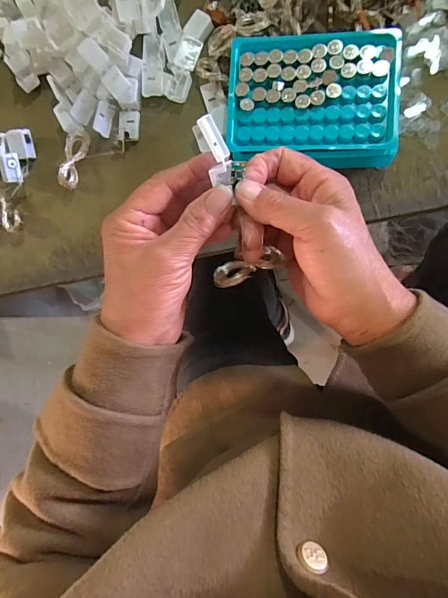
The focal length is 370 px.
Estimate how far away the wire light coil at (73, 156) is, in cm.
35.0
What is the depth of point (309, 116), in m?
0.292
